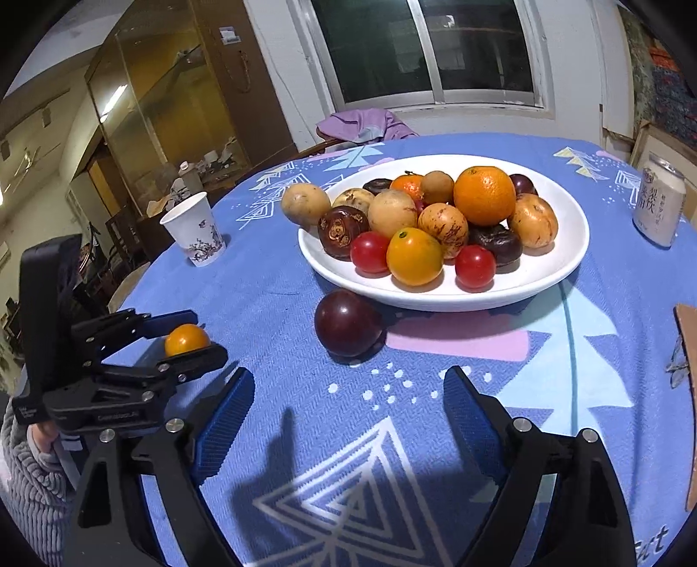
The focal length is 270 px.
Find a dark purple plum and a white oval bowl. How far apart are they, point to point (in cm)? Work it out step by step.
Dark purple plum: pixel (347, 322), depth ≈ 14.5 cm
White oval bowl: pixel (566, 244), depth ≈ 15.4 cm
Difference in the image plane ≈ 17.7 cm
Depth difference = 15.4 − 14.5 = 0.9 cm
Distance = √(difference in the image plane² + depth difference²) = √(17.7² + 0.9²) = 17.7 cm
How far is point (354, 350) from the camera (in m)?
0.149
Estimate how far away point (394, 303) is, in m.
0.149
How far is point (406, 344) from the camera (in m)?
0.162
